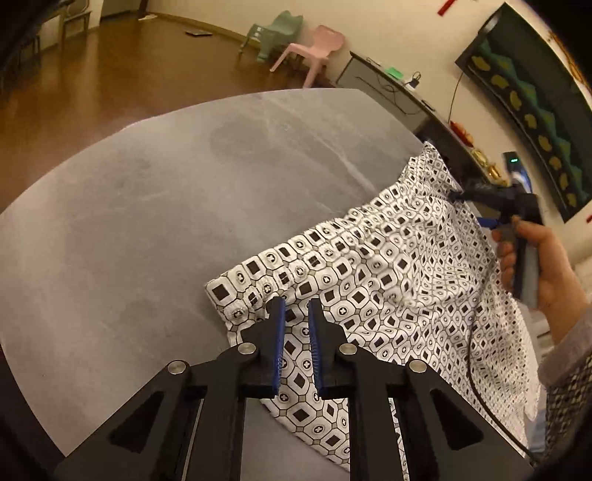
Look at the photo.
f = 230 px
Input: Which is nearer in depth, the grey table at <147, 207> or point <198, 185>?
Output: The grey table at <147, 207>
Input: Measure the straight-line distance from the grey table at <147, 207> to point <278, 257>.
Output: 100 mm
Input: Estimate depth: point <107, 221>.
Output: 119 mm
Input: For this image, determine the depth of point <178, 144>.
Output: 171 mm
